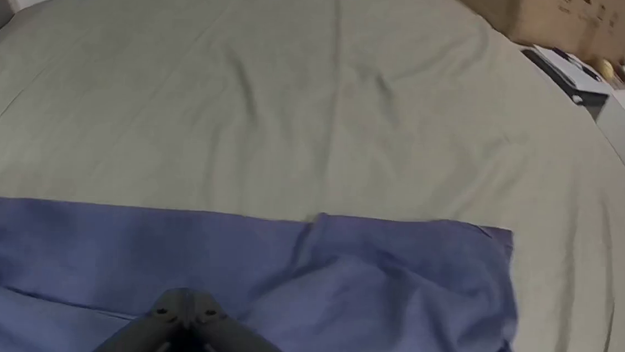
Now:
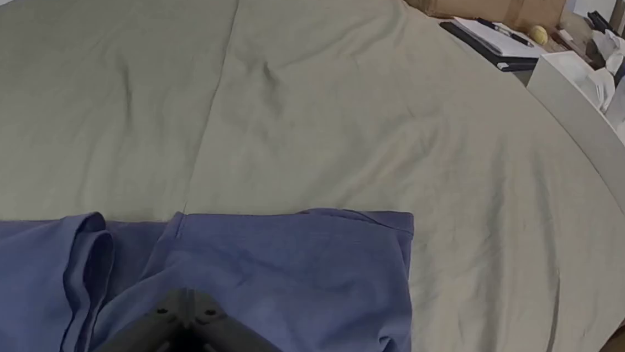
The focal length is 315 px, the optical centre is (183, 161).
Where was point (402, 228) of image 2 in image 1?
[506, 244]
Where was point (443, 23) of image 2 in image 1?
[524, 50]
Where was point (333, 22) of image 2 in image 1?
[430, 40]
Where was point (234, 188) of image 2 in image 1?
[365, 194]
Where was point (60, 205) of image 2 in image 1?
[185, 195]
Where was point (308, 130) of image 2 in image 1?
[424, 144]
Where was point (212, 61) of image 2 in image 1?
[325, 66]
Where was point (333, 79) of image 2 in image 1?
[440, 97]
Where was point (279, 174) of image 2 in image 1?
[403, 184]
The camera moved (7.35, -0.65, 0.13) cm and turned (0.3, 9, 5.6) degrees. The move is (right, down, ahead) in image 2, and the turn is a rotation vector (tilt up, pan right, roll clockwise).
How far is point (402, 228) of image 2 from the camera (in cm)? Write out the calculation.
Same point in image 1: (506, 244)
Lens distortion: too large to triangulate
Depth ≈ 19.0 cm
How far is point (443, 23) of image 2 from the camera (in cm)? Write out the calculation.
Same point in image 1: (524, 50)
Lens distortion: too large to triangulate
Depth ≈ 42.0 cm
